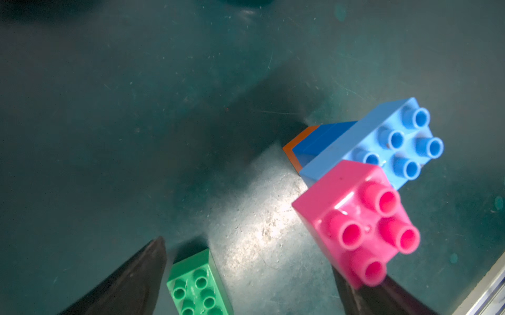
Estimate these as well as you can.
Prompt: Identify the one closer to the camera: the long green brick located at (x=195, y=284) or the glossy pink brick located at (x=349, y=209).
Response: glossy pink brick

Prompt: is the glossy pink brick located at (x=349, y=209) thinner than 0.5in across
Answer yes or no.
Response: No

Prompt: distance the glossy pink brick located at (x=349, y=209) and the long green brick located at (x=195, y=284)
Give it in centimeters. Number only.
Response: 12

